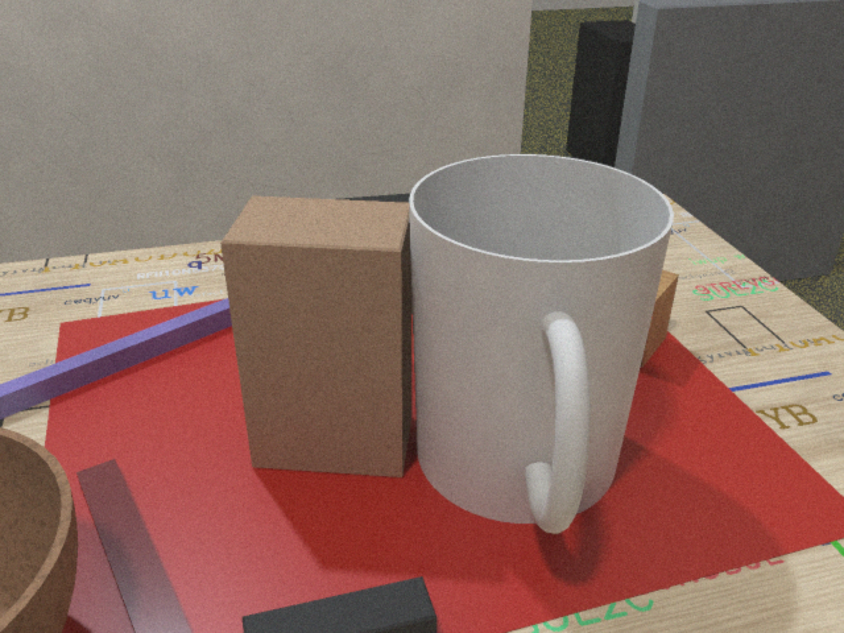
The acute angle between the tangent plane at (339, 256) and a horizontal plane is 90 deg.
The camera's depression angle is 32 deg.
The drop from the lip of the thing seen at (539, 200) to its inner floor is 112 mm.
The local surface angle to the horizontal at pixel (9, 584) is 57 deg.
